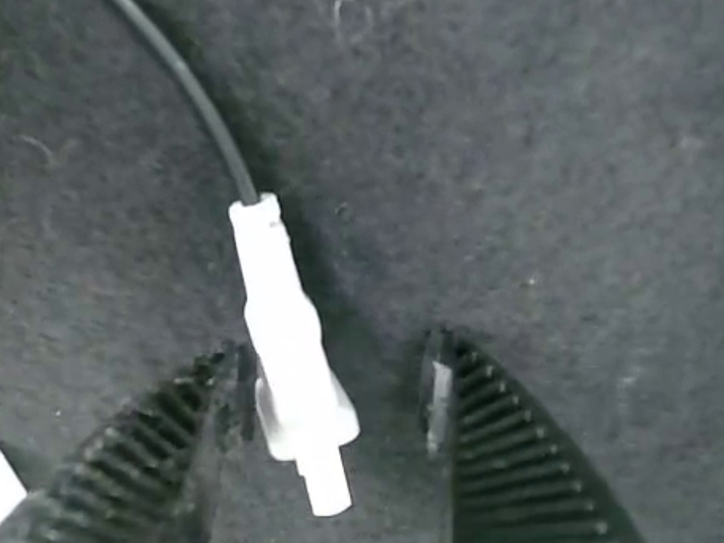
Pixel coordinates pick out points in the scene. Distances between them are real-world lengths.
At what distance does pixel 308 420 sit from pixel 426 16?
62 millimetres

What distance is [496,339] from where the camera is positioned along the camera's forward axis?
125 mm

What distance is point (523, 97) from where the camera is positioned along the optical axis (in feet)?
0.335

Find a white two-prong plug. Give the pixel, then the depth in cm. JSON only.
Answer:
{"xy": [292, 355], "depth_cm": 11.1}

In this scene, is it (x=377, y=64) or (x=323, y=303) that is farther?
(x=323, y=303)

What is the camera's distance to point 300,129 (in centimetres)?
10.5

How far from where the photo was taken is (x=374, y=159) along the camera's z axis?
10.7 centimetres

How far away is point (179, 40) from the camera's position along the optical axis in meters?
0.098

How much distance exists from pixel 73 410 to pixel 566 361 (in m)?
0.093

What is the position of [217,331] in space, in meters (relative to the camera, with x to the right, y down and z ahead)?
(-0.025, 0.011, 0.126)

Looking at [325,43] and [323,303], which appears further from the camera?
[323,303]

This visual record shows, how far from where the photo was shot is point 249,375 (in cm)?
12.0

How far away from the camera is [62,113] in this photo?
104mm

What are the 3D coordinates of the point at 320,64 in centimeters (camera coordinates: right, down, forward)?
(-0.6, -2.9, 10.0)

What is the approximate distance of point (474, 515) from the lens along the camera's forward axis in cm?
9.1

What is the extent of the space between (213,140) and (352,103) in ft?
0.071
